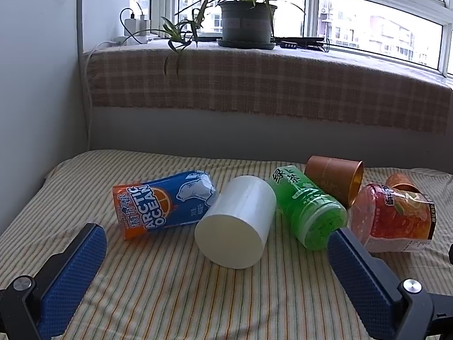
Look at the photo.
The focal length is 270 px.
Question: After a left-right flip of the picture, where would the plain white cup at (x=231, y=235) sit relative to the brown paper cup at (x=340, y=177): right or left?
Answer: right

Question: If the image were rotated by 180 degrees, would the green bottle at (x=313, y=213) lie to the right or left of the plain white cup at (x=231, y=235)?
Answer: left

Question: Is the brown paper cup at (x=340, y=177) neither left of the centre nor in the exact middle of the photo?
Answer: yes

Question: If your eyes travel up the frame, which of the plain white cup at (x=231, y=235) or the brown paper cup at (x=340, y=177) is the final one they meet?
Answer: the brown paper cup

